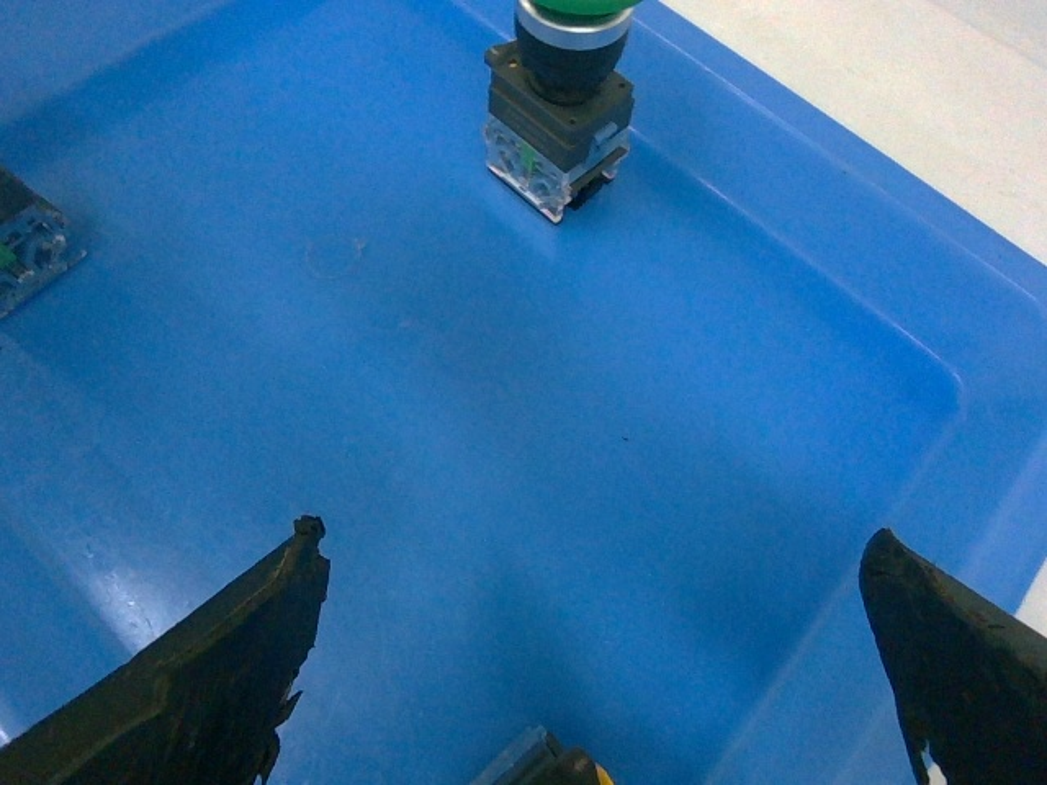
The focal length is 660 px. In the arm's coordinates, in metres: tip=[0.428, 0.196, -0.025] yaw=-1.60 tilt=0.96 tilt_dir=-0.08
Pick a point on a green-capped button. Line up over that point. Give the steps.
Green-capped button: pixel (560, 98)
Going straight down, the gripper lands at: (553, 619)
Gap right in the image ≈ -0.004 m
Gap up in the image ≈ 0.123 m
Image right, in the arm's axes = (cos(yaw), sin(yaw)) = (cos(-1.60), sin(-1.60)) = (-0.029, -1.000)
Image up, in the arm's axes = (-sin(yaw), cos(yaw)) = (1.000, -0.029)
Move = gap right · image right + gap up · image up = -0.004 · (-0.029, -1.000) + 0.123 · (1.000, -0.029) = (0.123, 0.000) m
New position = tip + move = (0.428, 0.196) + (0.123, 0.000) = (0.551, 0.196) m
Distance to move = √(0.123² + 0.000²) = 0.123 m
Lined up before the move (within 0.02 m)? 0.123 ≥ 0.02, so no
